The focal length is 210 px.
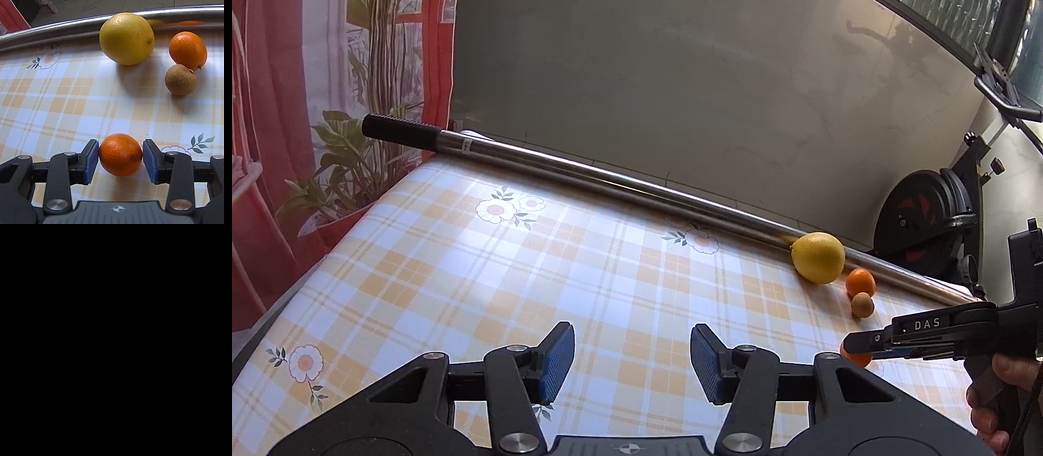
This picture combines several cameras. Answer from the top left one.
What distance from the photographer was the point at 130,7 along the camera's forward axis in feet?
3.526

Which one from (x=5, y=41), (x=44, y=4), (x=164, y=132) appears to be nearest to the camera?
(x=164, y=132)

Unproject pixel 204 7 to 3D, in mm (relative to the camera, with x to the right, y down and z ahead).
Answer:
(102, -113, 195)

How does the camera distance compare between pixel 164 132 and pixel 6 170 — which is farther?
pixel 164 132

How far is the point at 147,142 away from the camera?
0.434ft

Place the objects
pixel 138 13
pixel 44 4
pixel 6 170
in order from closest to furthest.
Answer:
pixel 6 170 → pixel 138 13 → pixel 44 4

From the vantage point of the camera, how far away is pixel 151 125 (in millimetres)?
189

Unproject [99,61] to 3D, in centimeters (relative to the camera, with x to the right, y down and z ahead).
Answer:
(-1.5, -6.2, 25.1)

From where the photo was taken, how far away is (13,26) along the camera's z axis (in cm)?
82.0

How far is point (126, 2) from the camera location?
1.111 m

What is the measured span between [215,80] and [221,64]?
2.1 centimetres

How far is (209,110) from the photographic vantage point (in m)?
0.172

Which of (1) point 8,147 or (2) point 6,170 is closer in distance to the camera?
(2) point 6,170

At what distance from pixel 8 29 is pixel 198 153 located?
923 millimetres

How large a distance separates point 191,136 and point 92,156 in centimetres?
9.3

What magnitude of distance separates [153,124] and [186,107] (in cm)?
3.4

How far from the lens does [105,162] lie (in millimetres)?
133

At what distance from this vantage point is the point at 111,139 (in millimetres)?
136

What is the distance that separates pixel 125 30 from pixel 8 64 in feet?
0.821

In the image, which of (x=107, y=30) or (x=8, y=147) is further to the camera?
(x=8, y=147)

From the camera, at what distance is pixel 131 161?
13.1 cm

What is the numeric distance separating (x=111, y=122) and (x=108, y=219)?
155 mm

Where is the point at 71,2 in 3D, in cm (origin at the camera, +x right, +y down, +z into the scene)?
(-30.2, -78.4, 134.8)
